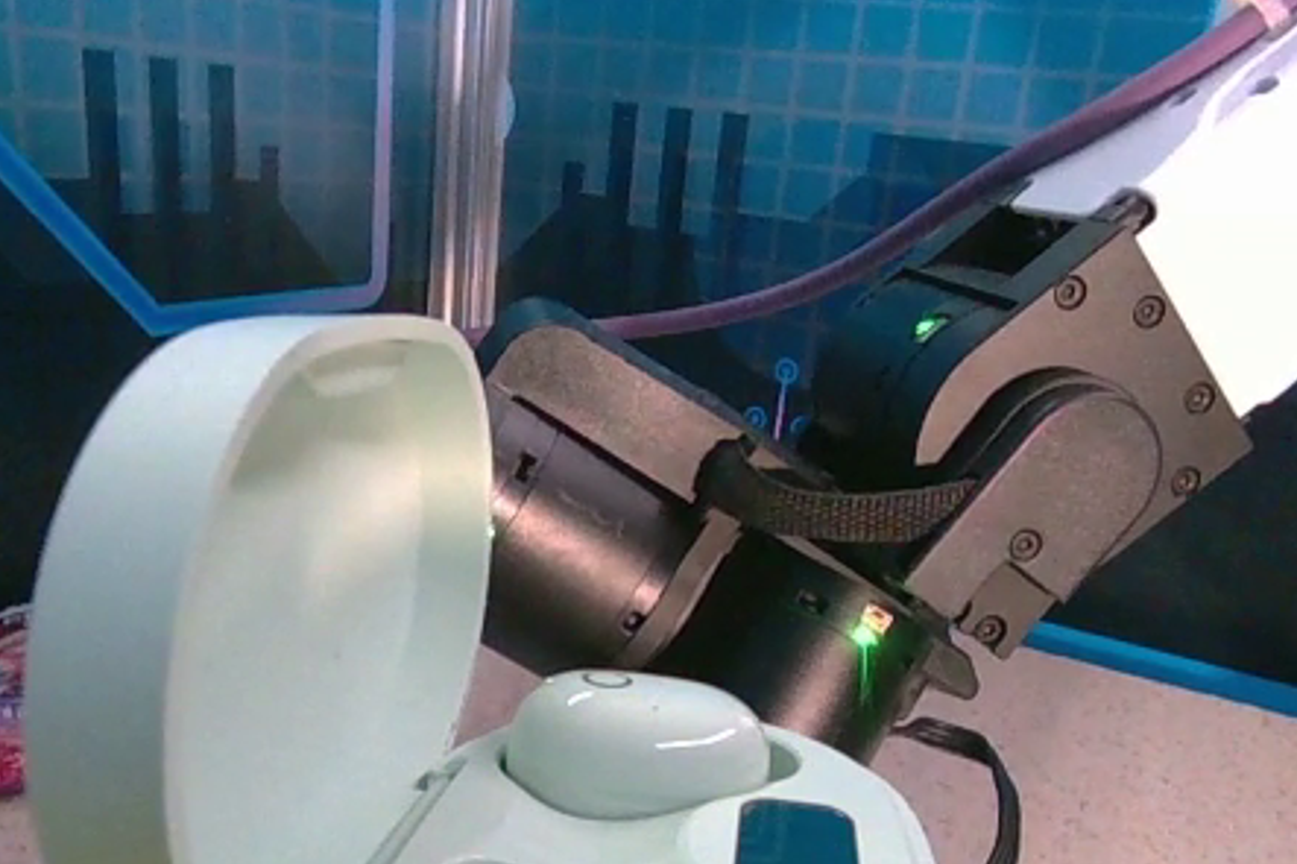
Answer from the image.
Operator: To group a napkin with the lid, which side of the photo, left or right, should it be placed on? Answer in JSON.
Robot: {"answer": "left"}
Operator: In a frame centered on the earbud seen at column 601, row 745 with image x pointing right, is the x coordinate of the lid negative or positive? Answer in JSON.
Robot: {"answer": "negative"}
